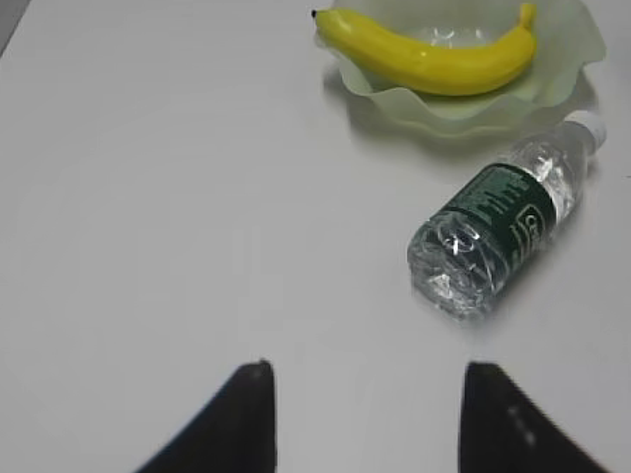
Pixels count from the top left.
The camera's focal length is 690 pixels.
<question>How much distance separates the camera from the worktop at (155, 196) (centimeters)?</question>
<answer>Roughly 49.9 centimeters.</answer>
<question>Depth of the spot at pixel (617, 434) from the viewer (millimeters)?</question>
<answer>Roughly 363 millimeters.</answer>
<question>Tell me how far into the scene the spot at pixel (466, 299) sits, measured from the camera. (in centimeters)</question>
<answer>Roughly 40.7 centimeters.</answer>
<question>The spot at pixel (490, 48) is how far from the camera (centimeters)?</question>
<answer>Roughly 53.5 centimeters.</answer>
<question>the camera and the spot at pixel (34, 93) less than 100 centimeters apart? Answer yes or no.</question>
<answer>Yes.</answer>
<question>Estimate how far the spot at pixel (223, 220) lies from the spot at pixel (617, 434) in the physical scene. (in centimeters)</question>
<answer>Roughly 27.7 centimeters.</answer>
